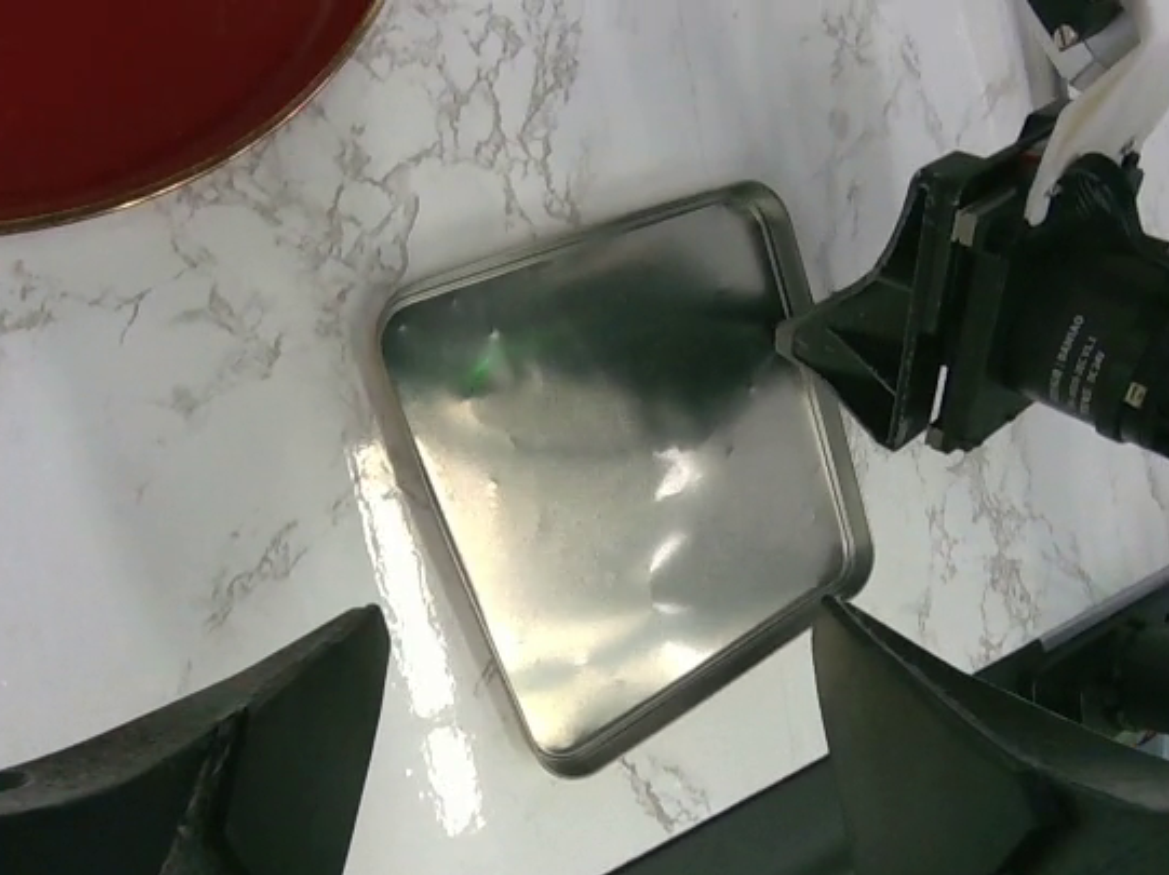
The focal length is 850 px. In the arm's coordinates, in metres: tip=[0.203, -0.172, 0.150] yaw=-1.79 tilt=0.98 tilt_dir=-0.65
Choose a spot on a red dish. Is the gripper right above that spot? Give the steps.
Red dish: at (46, 109)
Where the gripper would land: (363, 571)
Gap right in the picture: about -0.085 m
Gap up in the picture: about 0.125 m
Picture right, in the arm's axes = (cos(yaw), sin(yaw)) = (cos(-1.79), sin(-1.79)) = (-0.217, -0.976)
Picture up, in the arm's axes = (-sin(yaw), cos(yaw)) = (0.976, -0.217)
Move = gap right * picture right + gap up * picture up = -0.085 * (-0.217, -0.976) + 0.125 * (0.976, -0.217) = (0.140, 0.056) m
New position = tip + move = (0.203, -0.172) + (0.140, 0.056) = (0.343, -0.116) m
Length of the move = sqrt(0.140^2 + 0.056^2) = 0.151 m
Lined up (within 0.02 m)? 0.151 >= 0.02, so no
